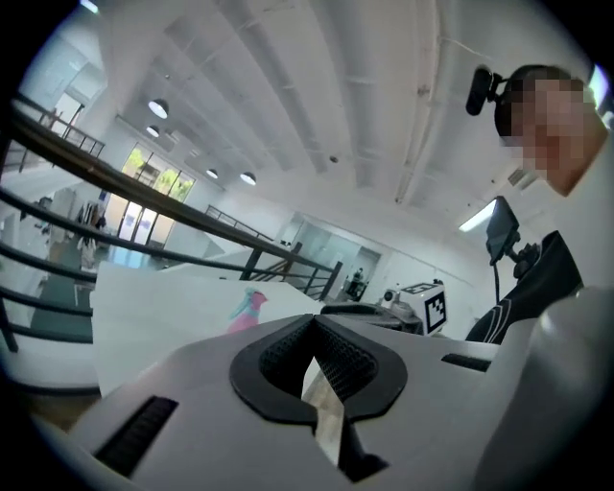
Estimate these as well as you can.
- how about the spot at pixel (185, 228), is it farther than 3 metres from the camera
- Yep
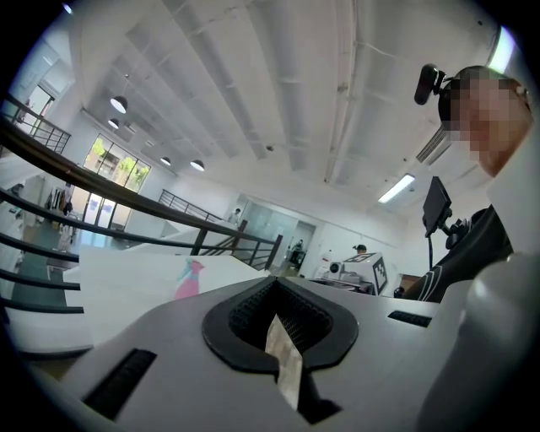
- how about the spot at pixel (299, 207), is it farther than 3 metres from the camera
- Yep
